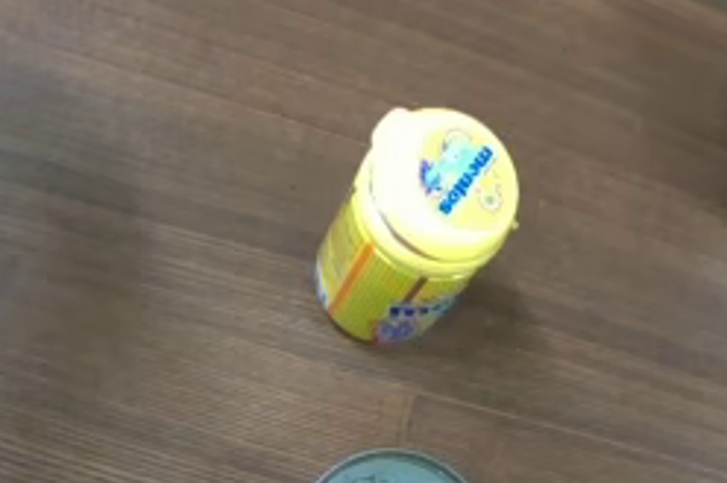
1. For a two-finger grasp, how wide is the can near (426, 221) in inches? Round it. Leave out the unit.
2
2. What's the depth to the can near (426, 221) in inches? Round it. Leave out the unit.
12
